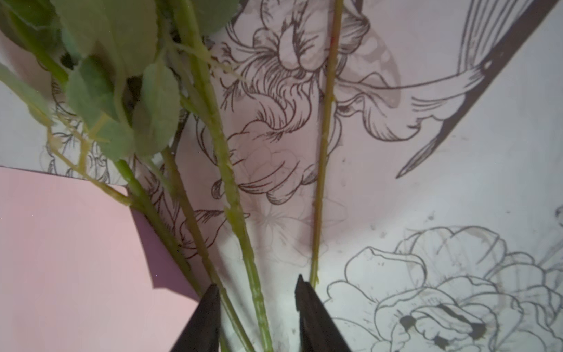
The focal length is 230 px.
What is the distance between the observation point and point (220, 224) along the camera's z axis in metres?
0.112

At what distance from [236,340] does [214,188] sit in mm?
79

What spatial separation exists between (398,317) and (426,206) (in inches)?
2.05

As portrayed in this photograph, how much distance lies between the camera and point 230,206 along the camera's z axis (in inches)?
4.29

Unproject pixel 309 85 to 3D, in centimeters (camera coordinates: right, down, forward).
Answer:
(1.1, -3.5, 9.6)

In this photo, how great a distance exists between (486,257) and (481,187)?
2.9 centimetres

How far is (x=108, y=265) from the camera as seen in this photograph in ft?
0.397

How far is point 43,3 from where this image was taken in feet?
0.241

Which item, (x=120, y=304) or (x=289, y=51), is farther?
(x=120, y=304)

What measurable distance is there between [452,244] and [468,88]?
6.0cm

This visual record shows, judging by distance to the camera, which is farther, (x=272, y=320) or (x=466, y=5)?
(x=272, y=320)

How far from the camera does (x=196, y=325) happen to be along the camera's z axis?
0.233 ft

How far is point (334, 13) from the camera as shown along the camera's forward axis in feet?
0.295

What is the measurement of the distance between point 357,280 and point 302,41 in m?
0.102

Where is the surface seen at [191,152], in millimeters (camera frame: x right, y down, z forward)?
(-43, -11, 105)

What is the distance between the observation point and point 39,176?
11.2 cm

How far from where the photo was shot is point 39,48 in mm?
90

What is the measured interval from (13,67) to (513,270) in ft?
0.809

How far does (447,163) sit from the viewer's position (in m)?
0.100

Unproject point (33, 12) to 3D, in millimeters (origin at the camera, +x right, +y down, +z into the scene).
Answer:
(-91, -56, 73)

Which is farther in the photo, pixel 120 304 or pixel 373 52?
pixel 120 304
